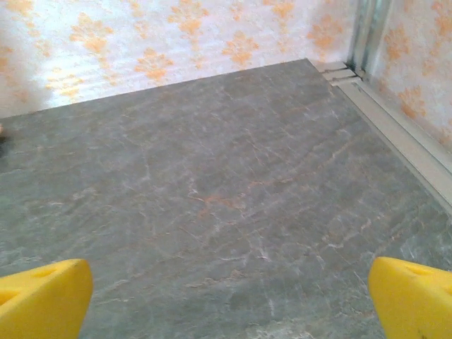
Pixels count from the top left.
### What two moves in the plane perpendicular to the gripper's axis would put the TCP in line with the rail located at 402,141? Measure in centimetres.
right 20.9 cm, down 4.4 cm

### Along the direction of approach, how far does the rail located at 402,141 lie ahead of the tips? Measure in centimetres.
24.2 cm

